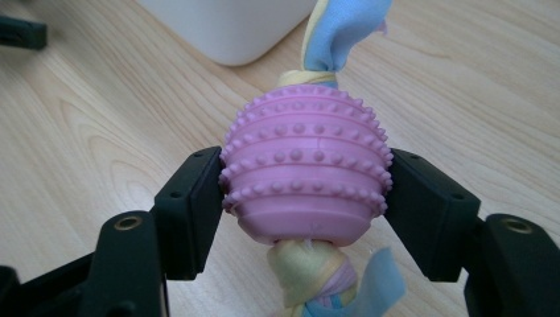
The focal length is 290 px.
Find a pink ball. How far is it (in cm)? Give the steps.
Location: (308, 156)
Endpoints: (305, 237), (308, 84)
Size in pixels = √((308 - 305)² + (237 - 84)²) = 153 px
Physical size ≈ 4.3 cm
Depth = focal length · physical size / size in pixels = 290 · 4.3 / 153 = 8.2 cm
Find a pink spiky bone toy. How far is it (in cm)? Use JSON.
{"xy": [305, 181], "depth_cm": 7.3}
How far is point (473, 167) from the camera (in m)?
0.183
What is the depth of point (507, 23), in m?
0.216
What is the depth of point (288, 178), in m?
0.074
